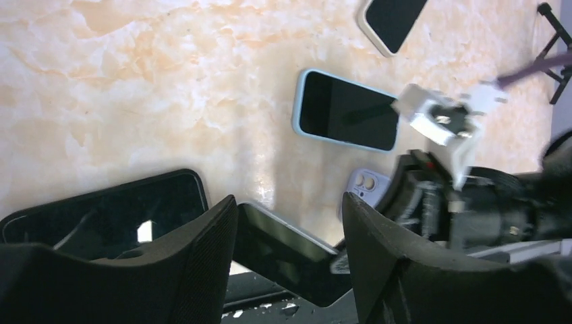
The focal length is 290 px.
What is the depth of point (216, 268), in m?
0.104
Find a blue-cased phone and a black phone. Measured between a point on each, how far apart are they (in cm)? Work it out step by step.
Blue-cased phone: pixel (348, 110), depth ≈ 34.6 cm
Black phone: pixel (101, 212), depth ≈ 24.2 cm
Gap in the image plane ≈ 24.9 cm
Depth gap = 34.6 − 24.2 = 10.4 cm
Total distance = √(gap in the image plane² + depth gap²) = √(24.9² + 10.4²) = 27.0 cm
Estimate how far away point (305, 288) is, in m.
0.284
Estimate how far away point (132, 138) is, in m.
0.257
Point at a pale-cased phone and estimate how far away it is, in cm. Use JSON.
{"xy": [392, 19], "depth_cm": 36.8}
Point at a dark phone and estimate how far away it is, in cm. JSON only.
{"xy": [283, 253], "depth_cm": 26.9}
